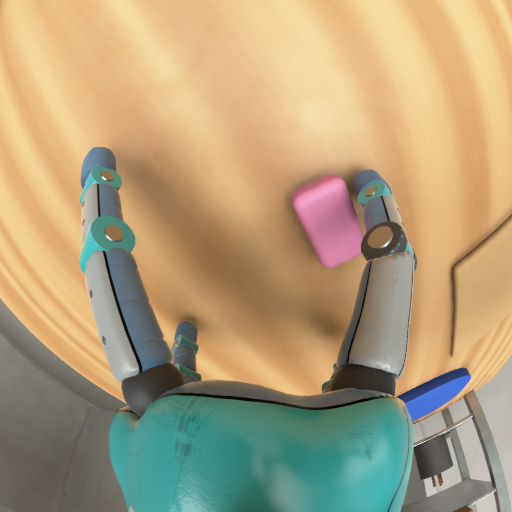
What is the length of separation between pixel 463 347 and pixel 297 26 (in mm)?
369

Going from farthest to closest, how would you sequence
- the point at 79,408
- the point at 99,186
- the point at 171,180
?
1. the point at 79,408
2. the point at 171,180
3. the point at 99,186

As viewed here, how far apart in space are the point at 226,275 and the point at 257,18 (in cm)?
14.3

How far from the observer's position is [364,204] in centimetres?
7.8

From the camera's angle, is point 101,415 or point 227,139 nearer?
point 227,139

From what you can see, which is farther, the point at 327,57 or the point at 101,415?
the point at 101,415

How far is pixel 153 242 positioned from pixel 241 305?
71 millimetres

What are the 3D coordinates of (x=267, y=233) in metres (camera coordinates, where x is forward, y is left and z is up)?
(0.122, -0.006, 0.012)

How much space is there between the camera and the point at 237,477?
19mm

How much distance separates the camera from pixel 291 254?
129 mm

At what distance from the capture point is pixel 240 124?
9.1 cm

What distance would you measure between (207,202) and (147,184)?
1.37 inches

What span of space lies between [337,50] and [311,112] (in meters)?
0.036

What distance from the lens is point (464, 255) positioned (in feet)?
0.416

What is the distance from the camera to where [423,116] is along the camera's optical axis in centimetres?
8.1

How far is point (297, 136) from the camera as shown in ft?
0.308

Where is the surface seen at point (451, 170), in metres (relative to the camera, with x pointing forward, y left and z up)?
(0.095, -0.120, 0.052)

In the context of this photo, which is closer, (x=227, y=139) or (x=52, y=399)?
(x=227, y=139)

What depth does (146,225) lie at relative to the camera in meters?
0.119

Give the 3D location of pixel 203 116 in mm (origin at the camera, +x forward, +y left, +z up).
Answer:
(89, 24, 65)

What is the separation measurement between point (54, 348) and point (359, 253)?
39.9 centimetres

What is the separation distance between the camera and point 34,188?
0.101m

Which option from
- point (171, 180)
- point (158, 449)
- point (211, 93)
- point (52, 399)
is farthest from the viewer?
point (52, 399)
